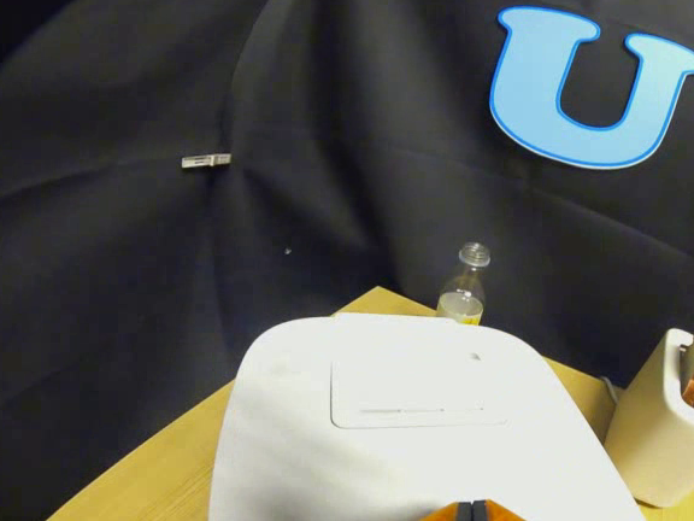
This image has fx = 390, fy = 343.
| depth gap point column 235, row 129 vs point column 682, row 375 | 46.2 centimeters |
| depth gap point column 353, row 211 vs point column 559, row 109 | 21.3 centimeters |
| depth gap point column 196, row 142 vs point column 415, row 88 | 12.6 centimeters |
| point column 574, row 456 distance from viewpoint | 15.8 centimeters |
